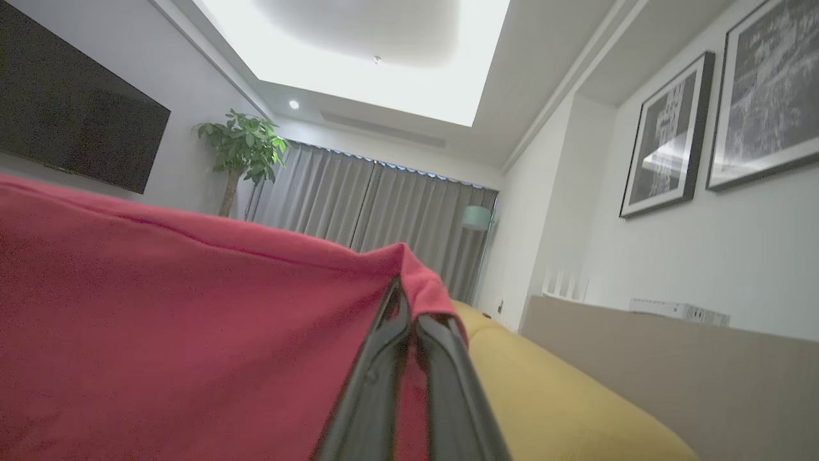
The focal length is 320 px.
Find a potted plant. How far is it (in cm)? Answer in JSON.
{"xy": [243, 148], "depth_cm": 304.2}
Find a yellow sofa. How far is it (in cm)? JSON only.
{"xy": [562, 397], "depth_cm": 64.4}
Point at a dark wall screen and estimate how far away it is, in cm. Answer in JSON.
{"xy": [71, 127], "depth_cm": 183.8}
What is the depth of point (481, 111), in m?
2.72
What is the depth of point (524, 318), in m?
1.79
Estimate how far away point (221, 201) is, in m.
3.37
